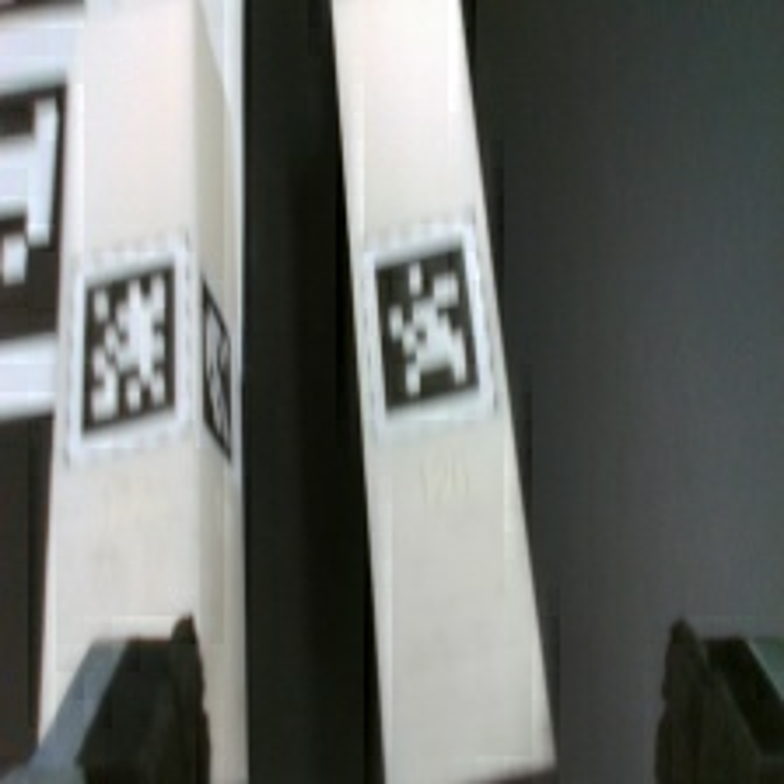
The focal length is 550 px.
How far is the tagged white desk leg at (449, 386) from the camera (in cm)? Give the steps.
True size ≈ 2.9 cm
Edge pixels: (363, 395), (506, 381)
Size in pixels = √((506 − 363)² + (395 − 381)²) = 144 px
Distance from the camera = focal length × true size / size in pixels = 550 × 2.9 / 144 = 11.1 cm
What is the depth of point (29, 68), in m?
0.170
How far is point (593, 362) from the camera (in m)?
0.147
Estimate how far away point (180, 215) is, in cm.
12.4
